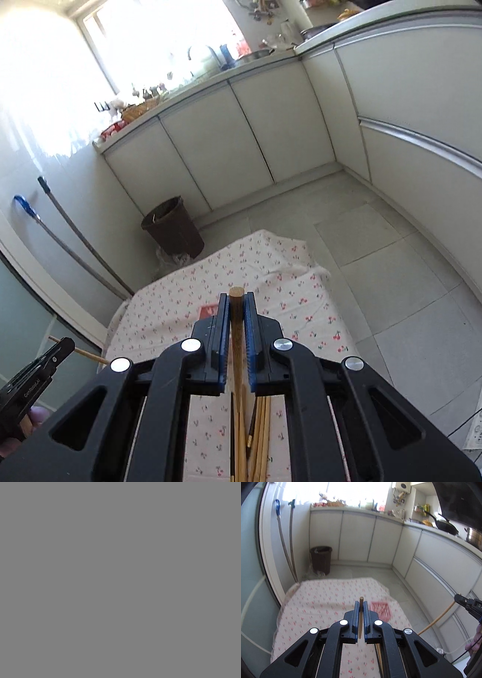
Operator: Which one's further back, the pink perforated basket at (381, 610) or the cherry-print table at (324, 603)?
Robot: cherry-print table
Operator: Which is more close to camera, the spot at pixel (403, 557) or the dark waste bin at (321, 560)?
Robot: dark waste bin at (321, 560)
Operator: What is the distance between the camera and the spot at pixel (328, 648)? (in mm) Leave out the unit.
Robot: 44
Operator: Of the spot at pixel (286, 623) and the spot at pixel (320, 550), which has the smaller depth?
Robot: spot at pixel (286, 623)
